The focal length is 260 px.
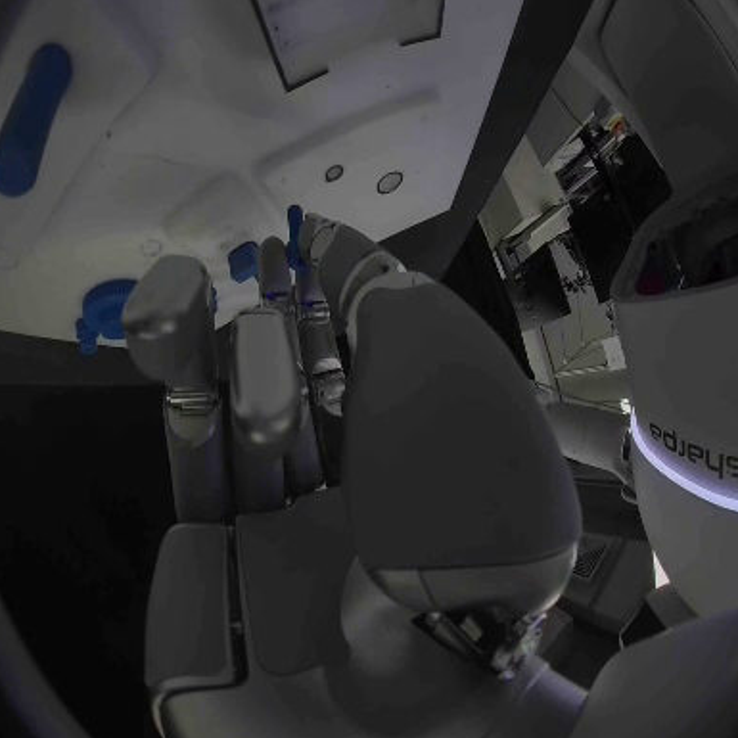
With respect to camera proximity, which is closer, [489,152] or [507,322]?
[489,152]

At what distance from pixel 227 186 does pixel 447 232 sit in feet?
1.003

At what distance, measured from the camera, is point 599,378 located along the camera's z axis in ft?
9.154

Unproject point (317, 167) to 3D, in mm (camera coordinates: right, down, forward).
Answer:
(-31, -96, 134)

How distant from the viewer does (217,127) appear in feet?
0.278

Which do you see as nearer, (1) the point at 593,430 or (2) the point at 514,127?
(2) the point at 514,127

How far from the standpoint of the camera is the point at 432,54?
90 mm

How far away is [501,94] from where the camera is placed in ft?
0.423

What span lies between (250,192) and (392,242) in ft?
0.641

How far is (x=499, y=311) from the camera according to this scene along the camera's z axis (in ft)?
4.160

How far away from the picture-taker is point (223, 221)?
138 mm

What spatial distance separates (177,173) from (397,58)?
0.395ft

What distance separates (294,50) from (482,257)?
1.412 m

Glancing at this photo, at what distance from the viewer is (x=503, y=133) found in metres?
0.172

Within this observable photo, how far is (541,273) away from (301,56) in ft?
5.151

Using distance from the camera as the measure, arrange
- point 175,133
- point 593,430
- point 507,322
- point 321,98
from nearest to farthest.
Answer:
point 175,133 → point 321,98 → point 593,430 → point 507,322

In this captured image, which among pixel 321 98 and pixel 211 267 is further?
pixel 211 267

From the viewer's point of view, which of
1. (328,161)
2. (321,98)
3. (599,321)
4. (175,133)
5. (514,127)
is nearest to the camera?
(175,133)

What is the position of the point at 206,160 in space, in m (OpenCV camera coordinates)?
(-0.082, -0.082, 0.096)

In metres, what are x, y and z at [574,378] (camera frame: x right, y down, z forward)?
(3.167, 0.201, 3.283)

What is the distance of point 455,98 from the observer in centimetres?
12.3

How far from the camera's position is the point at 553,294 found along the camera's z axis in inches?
47.88

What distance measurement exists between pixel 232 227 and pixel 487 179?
0.262 m
